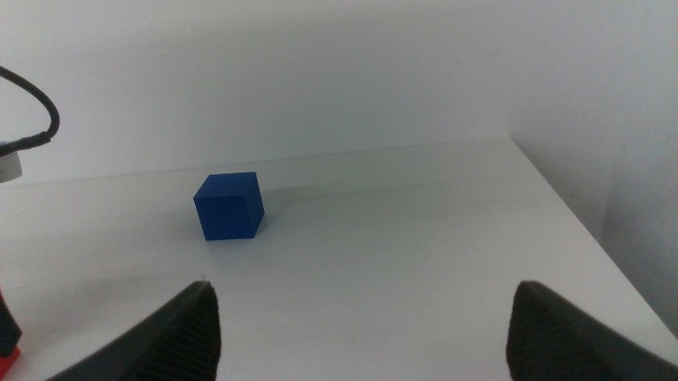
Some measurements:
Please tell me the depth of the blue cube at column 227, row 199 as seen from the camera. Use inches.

18.3

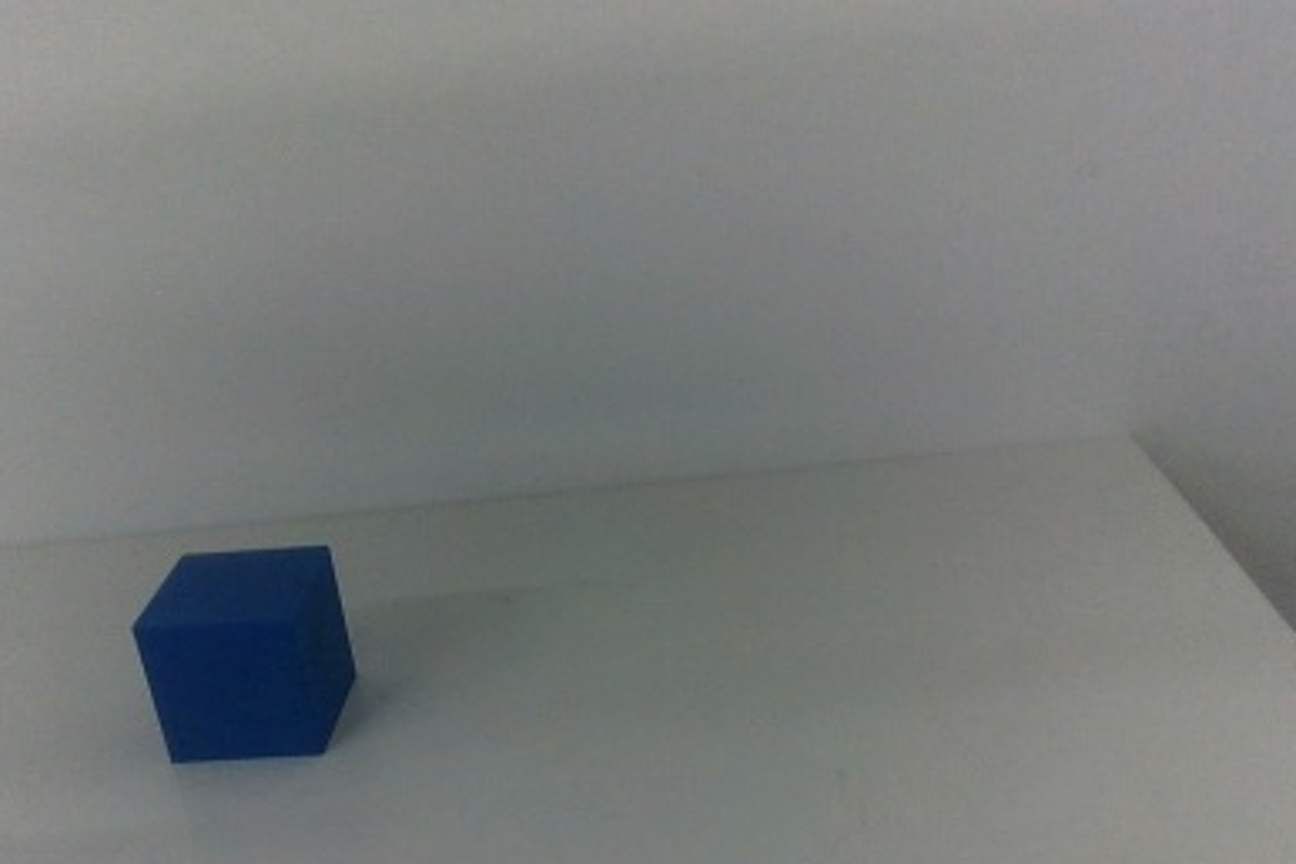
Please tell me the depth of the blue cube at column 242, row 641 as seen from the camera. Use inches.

18.3

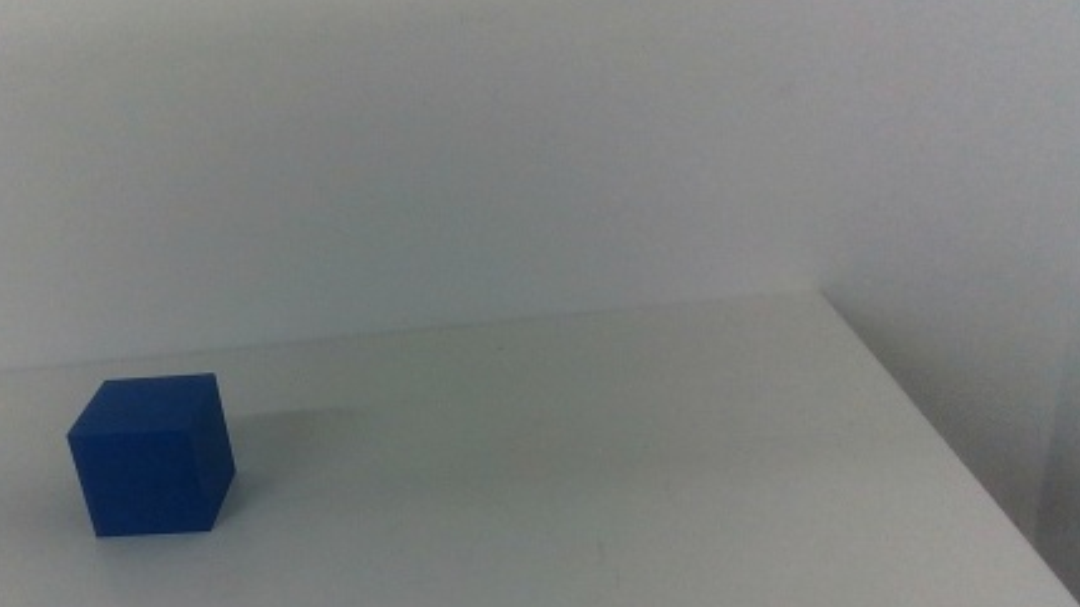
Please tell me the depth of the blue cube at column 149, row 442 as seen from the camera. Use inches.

18.3

